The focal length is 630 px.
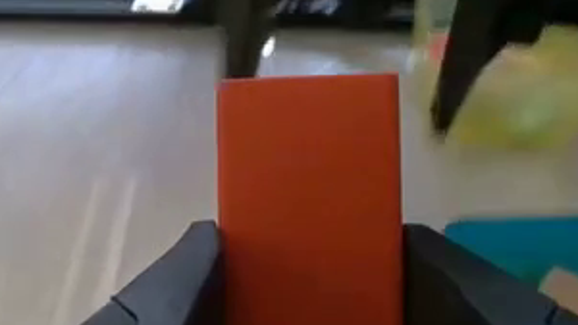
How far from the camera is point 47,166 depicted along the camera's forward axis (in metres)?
0.462

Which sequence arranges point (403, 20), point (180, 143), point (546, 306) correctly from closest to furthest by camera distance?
point (546, 306) < point (180, 143) < point (403, 20)

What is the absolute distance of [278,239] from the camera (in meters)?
0.103

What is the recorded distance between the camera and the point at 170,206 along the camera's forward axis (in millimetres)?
436

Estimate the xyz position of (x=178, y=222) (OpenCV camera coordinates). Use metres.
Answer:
(-0.077, 0.041, 0.424)

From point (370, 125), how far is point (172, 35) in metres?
0.556

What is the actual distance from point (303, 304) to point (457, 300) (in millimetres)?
30

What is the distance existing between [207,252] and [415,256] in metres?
0.030

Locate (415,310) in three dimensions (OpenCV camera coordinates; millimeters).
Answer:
(18, 22, 93)

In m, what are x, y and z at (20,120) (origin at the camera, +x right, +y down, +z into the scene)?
(-0.227, -0.036, 0.506)

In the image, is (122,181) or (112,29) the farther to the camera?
(112,29)

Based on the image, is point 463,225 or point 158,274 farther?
point 463,225

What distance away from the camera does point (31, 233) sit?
0.408 meters

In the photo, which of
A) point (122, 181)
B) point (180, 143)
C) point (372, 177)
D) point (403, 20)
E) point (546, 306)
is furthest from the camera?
point (403, 20)

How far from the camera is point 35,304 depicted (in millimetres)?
364

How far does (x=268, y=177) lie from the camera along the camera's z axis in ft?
0.340

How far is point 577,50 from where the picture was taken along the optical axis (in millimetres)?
522

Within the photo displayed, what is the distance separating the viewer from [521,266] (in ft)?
1.168

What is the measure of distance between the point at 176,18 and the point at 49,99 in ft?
0.567

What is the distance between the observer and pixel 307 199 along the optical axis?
0.103 m

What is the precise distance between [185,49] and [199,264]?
54.5 cm

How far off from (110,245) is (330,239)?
13.00 inches
